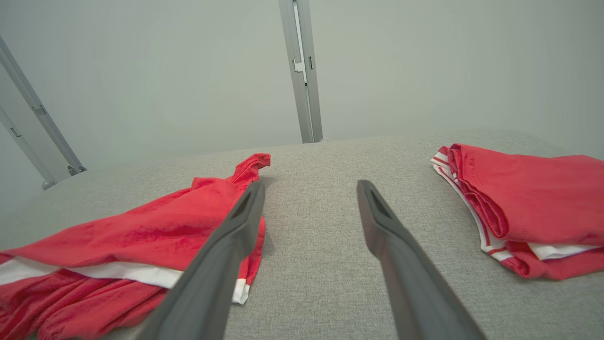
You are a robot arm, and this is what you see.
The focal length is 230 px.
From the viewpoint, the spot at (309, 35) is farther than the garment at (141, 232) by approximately 38.6 cm.
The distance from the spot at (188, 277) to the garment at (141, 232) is 19.6 cm.
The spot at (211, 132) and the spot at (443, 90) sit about 70.6 cm from each other.
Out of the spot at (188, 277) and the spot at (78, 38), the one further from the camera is the spot at (78, 38).
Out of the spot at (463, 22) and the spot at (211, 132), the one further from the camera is the spot at (211, 132).
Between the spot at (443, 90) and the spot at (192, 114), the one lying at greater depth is the spot at (192, 114).
